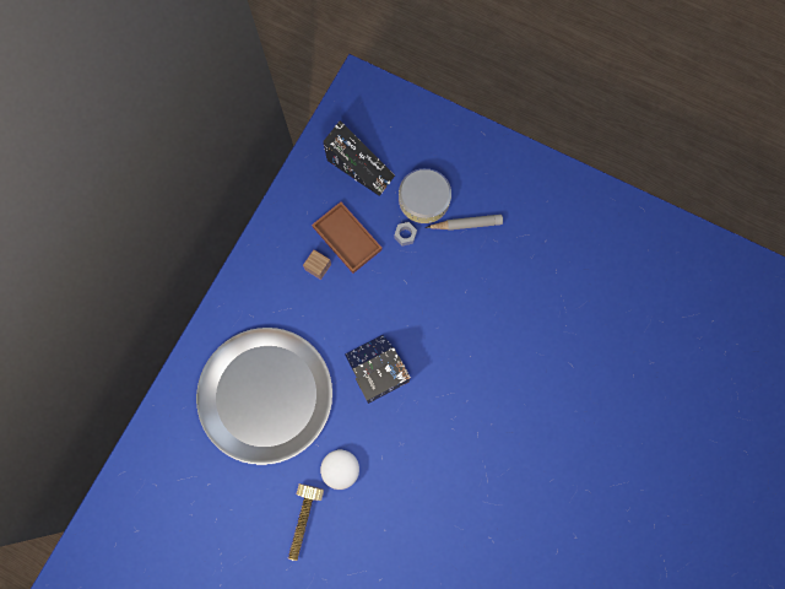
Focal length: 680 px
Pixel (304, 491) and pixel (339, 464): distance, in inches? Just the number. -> 2.6
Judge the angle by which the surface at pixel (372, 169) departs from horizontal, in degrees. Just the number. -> 34
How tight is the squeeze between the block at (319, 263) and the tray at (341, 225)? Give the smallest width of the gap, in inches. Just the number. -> 0.6
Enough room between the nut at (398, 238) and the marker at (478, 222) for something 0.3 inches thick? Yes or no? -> Yes
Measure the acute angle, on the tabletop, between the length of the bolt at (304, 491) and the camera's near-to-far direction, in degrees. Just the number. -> 13
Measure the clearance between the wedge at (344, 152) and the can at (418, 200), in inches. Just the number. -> 0.9
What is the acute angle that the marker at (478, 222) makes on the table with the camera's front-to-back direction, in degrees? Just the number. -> 83
